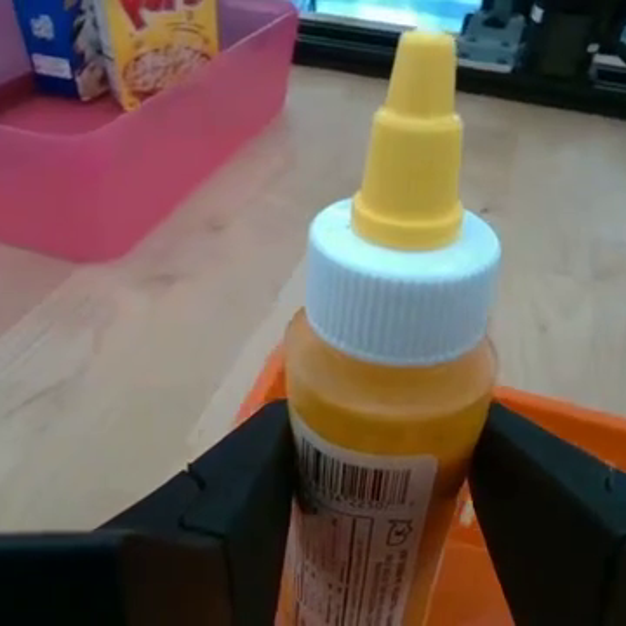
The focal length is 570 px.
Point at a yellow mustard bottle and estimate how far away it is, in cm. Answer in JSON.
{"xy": [392, 359], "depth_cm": 7.4}
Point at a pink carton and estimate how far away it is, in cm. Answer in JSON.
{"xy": [51, 174], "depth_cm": 23.3}
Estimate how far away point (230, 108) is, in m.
0.333
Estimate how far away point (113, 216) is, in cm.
25.6
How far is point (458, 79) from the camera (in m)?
0.464
